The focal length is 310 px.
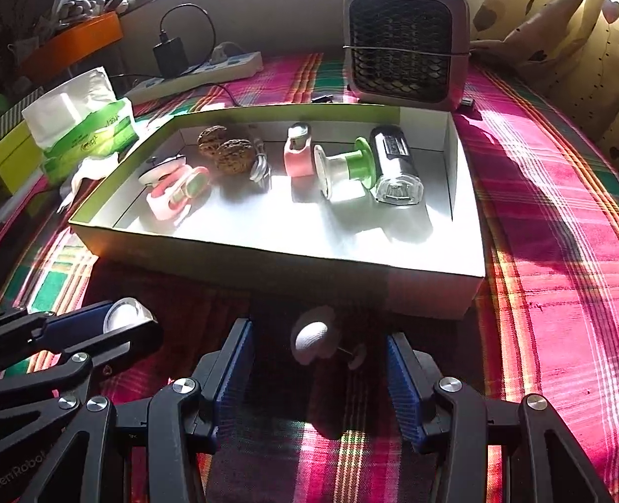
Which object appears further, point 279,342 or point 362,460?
point 279,342

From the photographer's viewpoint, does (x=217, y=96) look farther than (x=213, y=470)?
Yes

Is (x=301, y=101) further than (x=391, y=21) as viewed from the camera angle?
Yes

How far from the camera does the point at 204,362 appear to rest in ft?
0.294

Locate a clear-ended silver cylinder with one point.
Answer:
(395, 165)

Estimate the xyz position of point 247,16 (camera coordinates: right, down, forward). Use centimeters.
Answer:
(-12.3, -45.8, 45.7)

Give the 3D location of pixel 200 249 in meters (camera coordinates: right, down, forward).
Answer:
(-0.048, -0.001, 0.130)

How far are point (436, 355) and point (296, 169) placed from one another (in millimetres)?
141

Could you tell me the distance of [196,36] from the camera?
1.605 ft

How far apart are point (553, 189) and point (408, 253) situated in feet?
0.472

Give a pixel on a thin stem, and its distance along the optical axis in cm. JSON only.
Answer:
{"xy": [345, 350], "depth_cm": 12.1}

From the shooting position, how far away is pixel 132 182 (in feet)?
0.695

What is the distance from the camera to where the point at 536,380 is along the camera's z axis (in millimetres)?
100

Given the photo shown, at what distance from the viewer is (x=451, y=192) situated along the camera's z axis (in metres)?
0.174

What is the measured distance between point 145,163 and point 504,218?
0.271m

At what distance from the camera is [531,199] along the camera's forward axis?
170mm

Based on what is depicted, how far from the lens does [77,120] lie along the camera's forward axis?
10.73 inches

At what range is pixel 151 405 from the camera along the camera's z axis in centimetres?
6.7

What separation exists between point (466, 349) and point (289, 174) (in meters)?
0.151
